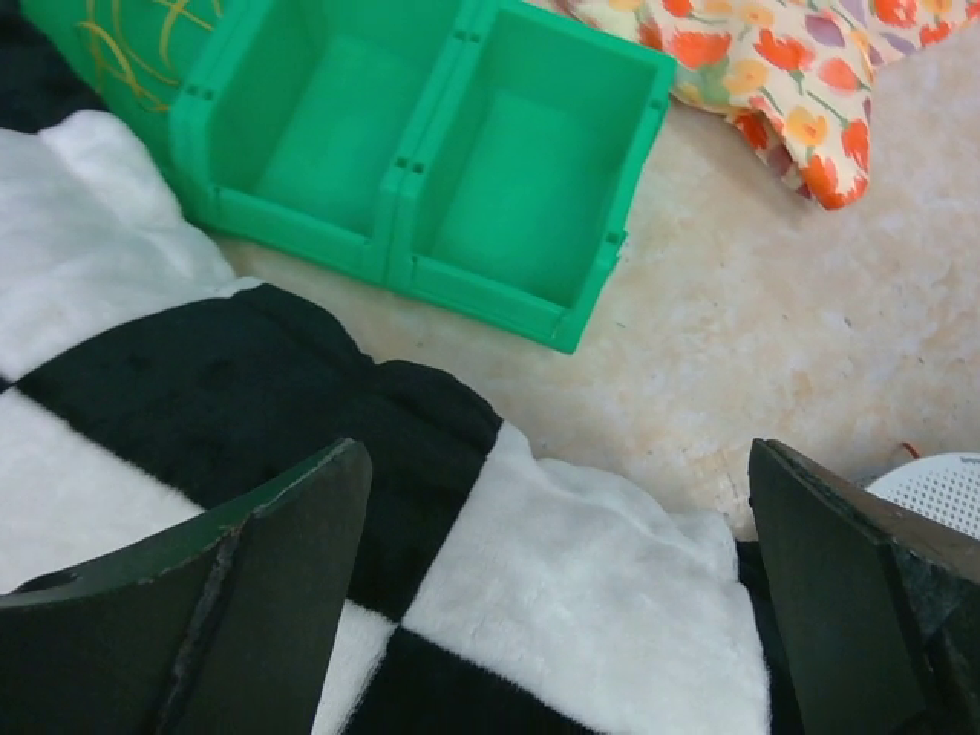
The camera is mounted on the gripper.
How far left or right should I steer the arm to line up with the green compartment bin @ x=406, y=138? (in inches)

left: 3.3 inches

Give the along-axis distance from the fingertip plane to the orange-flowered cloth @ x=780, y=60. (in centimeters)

34.4 centimeters

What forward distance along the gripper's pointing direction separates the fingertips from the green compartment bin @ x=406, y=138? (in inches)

9.9 inches

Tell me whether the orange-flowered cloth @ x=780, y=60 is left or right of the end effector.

right

